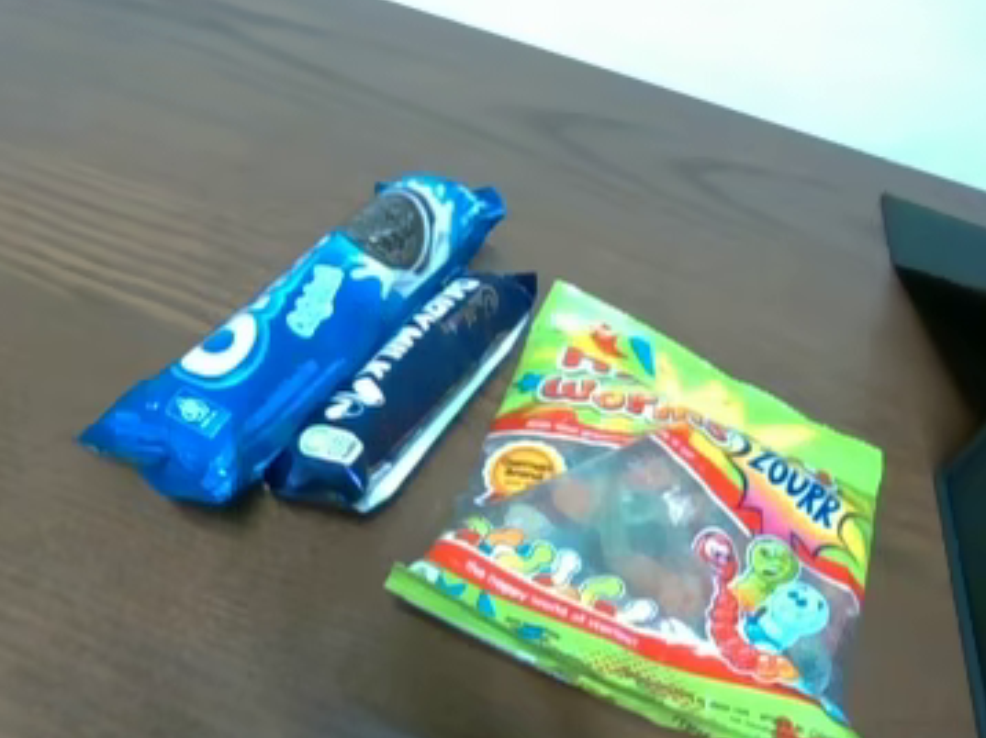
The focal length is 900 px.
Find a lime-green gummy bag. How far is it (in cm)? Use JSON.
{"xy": [656, 521], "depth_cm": 27.5}
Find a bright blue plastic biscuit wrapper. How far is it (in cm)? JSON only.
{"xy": [285, 331], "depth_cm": 27.1}
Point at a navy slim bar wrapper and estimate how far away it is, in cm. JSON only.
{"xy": [395, 397], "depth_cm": 28.5}
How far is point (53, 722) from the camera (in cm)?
22.1
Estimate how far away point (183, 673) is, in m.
0.24
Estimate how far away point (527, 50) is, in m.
0.55
